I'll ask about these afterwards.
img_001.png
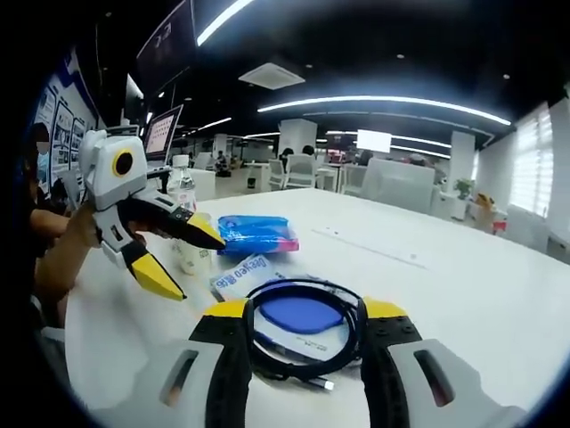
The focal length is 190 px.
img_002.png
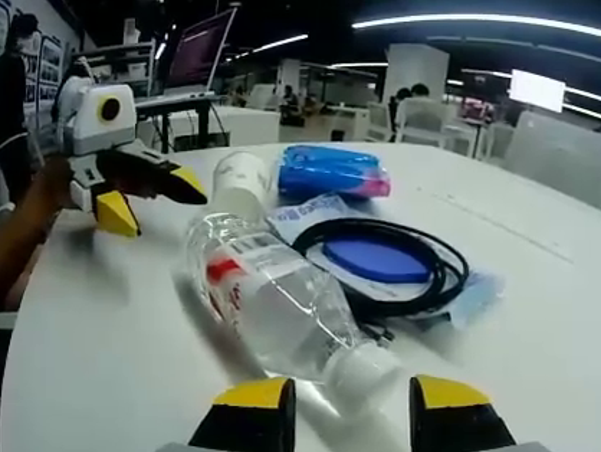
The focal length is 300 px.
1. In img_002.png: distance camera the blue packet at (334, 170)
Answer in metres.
Around 0.35 m.
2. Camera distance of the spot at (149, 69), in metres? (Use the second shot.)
Around 3.79 m.
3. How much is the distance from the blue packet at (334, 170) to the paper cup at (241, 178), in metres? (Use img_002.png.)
Around 0.11 m.
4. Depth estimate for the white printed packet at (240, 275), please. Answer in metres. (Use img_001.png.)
Around 0.24 m.
